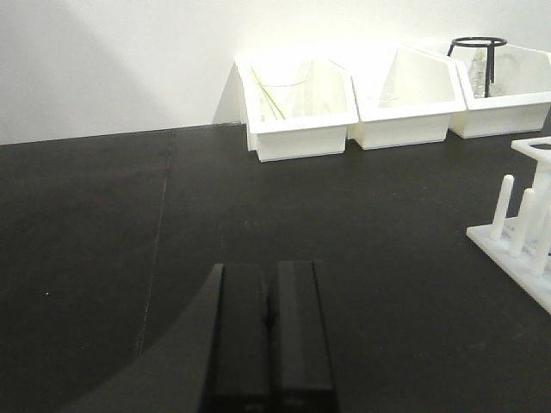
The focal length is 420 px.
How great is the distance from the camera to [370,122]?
0.612 meters

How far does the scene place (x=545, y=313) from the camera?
338mm

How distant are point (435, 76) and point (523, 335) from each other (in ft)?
1.480

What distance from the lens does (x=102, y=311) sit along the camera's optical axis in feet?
1.223

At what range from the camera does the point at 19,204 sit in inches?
22.10

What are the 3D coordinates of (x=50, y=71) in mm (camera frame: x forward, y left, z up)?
(733, 369, 202)

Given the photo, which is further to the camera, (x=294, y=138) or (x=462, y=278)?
(x=294, y=138)

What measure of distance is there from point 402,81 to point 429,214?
0.370 meters

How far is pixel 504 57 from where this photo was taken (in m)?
0.737

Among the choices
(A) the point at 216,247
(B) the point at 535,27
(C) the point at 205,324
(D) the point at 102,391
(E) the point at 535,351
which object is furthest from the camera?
(B) the point at 535,27

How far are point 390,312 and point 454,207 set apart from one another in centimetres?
19.6

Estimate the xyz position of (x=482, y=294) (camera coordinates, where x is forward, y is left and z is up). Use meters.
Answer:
(0.362, -0.184, -0.090)

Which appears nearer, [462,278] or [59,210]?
[462,278]

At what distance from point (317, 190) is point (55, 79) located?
510 millimetres

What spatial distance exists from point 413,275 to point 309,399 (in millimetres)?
347

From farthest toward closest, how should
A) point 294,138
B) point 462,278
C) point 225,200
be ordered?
point 294,138 → point 225,200 → point 462,278

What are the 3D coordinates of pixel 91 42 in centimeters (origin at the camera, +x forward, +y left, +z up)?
(72.3, 29.4, 24.8)

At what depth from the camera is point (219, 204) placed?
1.739ft

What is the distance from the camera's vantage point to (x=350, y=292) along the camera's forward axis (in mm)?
375

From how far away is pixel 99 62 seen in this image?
738 mm

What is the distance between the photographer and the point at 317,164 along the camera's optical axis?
2.013ft

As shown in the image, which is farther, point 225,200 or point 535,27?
point 535,27

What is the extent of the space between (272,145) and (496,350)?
0.392m
